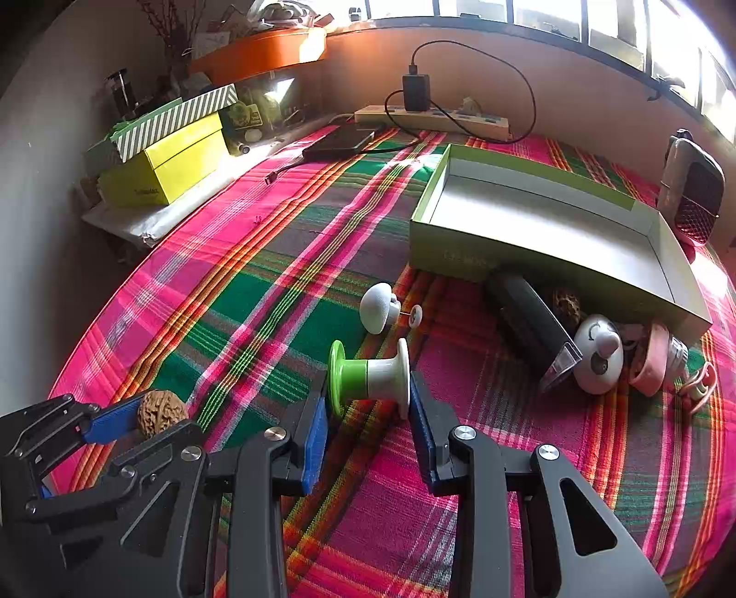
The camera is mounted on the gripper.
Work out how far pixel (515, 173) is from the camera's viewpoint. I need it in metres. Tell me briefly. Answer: Looks like 0.218 metres.
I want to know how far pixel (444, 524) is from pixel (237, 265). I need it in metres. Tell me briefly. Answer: Looks like 0.211 metres.
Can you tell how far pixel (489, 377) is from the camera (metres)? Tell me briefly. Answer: 0.126 metres from the camera.
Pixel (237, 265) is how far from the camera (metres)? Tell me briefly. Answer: Estimated at 0.200 metres.
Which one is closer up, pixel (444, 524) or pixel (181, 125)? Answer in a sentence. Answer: I'd say pixel (444, 524).
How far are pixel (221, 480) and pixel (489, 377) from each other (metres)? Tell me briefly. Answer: Approximately 0.121 metres.
